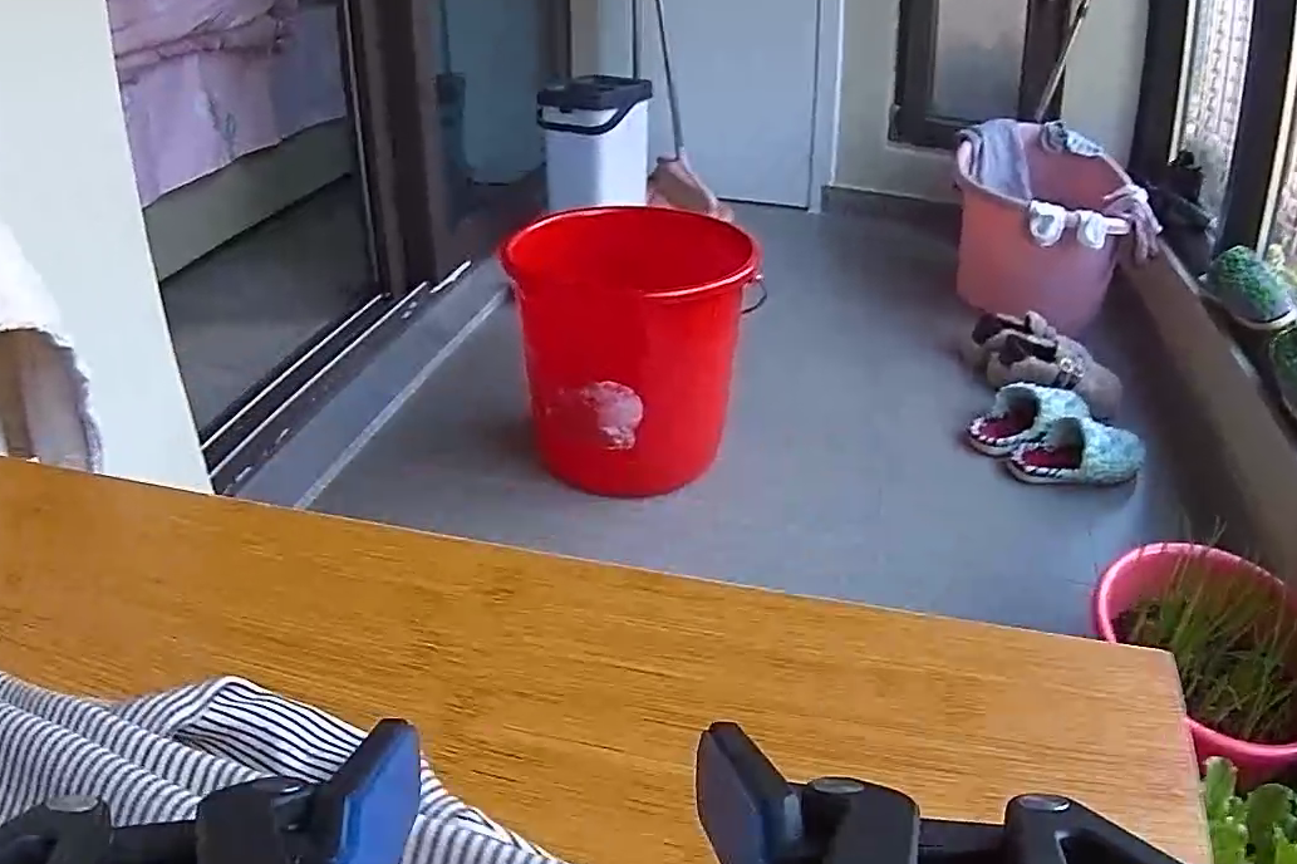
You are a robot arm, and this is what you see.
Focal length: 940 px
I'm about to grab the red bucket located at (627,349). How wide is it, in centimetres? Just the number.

27.7

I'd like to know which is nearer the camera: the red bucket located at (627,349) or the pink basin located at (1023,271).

red bucket

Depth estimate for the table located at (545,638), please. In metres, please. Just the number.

0.334

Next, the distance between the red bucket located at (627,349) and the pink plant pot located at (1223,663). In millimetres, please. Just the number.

805

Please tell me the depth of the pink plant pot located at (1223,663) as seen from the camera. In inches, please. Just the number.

33.0

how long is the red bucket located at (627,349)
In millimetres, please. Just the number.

416

